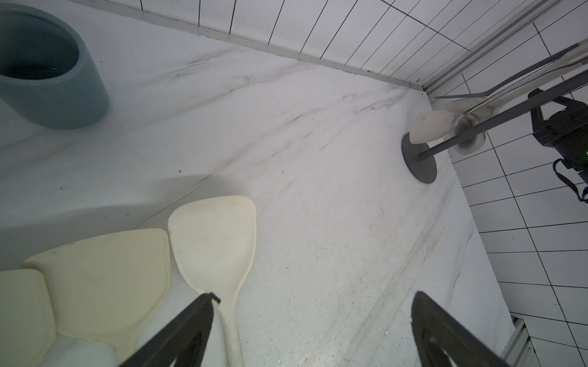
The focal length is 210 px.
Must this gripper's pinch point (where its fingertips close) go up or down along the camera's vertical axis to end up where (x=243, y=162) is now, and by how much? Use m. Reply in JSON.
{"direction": "up", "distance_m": 0.082}

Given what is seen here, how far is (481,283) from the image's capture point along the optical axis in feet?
1.77

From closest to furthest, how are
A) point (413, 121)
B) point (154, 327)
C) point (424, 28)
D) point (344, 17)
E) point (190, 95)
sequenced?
point (154, 327) < point (190, 95) < point (344, 17) < point (424, 28) < point (413, 121)

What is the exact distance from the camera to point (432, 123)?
498 millimetres

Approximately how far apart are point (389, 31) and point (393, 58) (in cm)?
9.9

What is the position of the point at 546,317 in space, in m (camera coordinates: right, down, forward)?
(0.647, 0.335, 0.549)

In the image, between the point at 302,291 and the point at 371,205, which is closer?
the point at 302,291

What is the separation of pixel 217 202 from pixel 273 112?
7.67 inches

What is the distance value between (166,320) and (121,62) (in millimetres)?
300

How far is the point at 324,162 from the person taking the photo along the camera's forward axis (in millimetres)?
389

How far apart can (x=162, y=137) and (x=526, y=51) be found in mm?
847

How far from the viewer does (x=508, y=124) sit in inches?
22.71

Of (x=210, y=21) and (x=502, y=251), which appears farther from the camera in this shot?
(x=502, y=251)

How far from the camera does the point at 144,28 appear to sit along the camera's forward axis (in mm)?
292

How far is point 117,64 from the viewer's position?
262 millimetres

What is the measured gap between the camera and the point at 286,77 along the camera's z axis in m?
0.40

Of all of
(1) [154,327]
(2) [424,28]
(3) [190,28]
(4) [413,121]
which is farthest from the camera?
(4) [413,121]

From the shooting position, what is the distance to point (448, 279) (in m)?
0.48

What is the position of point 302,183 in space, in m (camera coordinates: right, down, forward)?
(-0.002, -0.001, 0.350)

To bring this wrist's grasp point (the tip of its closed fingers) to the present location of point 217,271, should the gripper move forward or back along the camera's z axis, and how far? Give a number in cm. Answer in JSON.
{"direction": "forward", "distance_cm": 14.3}

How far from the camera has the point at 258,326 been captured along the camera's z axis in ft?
0.85

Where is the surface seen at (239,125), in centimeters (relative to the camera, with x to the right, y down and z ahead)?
(-10.2, -8.6, 32.2)

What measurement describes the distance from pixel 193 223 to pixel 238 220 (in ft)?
0.16

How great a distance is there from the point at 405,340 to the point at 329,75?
51.7cm

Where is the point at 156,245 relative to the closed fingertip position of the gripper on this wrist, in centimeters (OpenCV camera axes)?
(-14.4, 0.6, 10.6)

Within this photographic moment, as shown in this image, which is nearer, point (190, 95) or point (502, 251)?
point (190, 95)

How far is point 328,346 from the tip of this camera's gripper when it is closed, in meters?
0.26
